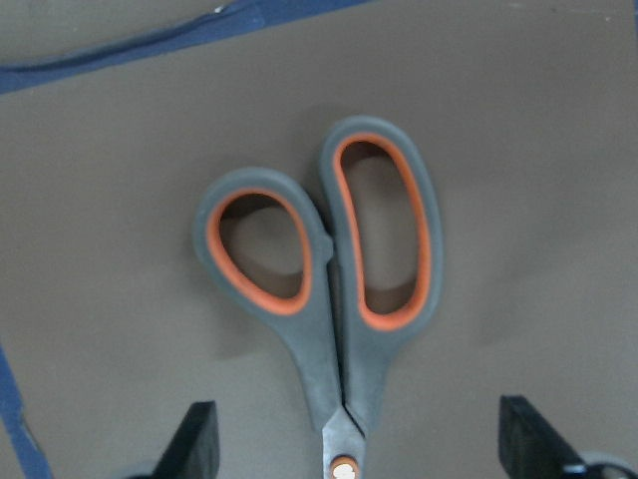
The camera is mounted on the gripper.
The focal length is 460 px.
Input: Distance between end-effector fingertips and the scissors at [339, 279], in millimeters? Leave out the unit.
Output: 45
